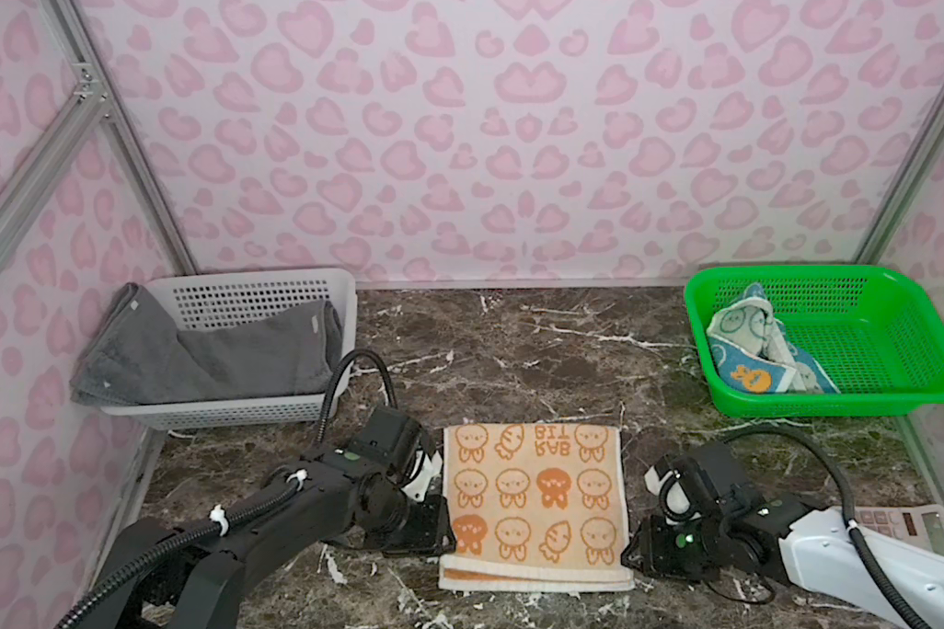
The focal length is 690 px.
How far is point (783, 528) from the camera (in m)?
0.621
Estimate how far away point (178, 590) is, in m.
0.492
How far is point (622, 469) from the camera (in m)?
0.985
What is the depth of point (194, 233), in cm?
117.9
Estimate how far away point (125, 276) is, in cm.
106.7
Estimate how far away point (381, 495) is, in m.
0.696
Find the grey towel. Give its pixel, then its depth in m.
(132, 355), 0.977 m
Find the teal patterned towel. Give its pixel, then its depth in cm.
(752, 352), 106.2 cm
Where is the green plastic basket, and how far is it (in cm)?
(887, 349), 112.3 cm
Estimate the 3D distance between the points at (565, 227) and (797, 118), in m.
0.387
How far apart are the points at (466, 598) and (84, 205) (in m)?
0.748
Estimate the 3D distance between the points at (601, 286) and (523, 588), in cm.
56.8
